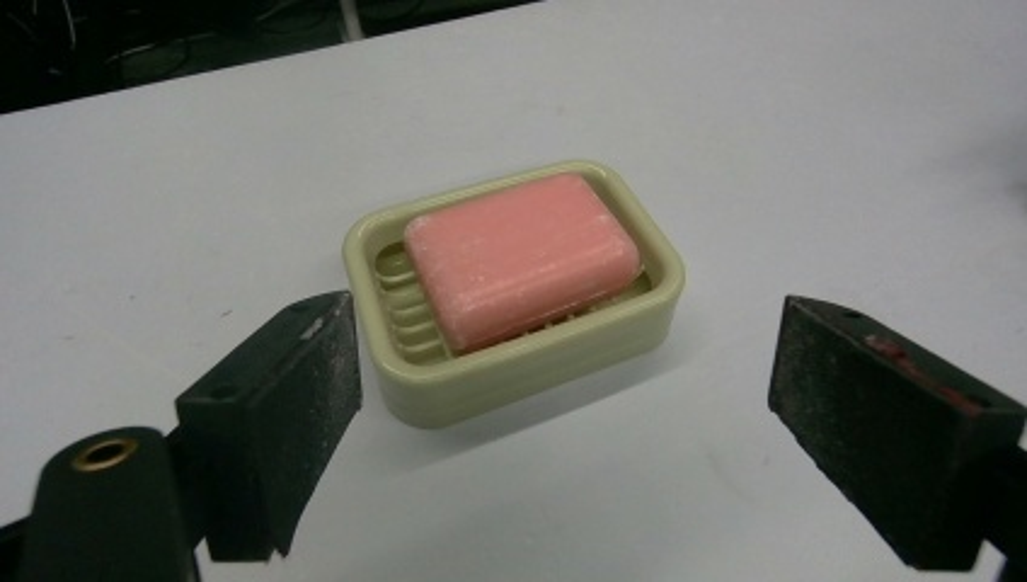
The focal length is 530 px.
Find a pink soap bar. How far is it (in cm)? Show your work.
Pixel: (521, 253)
Opposite edges: (426, 292), (613, 218)
Size in the image = sqrt((613 - 426)^2 + (292 - 218)^2) = 201 px
Real size ≈ 7.4 cm
Distance = focal length * real size / size in the image = 530 * 7.4 / 201 = 19.5 cm
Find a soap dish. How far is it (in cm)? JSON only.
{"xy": [444, 386], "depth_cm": 17.7}
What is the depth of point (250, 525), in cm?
6.6
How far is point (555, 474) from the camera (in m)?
0.187
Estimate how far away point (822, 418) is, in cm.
8.3
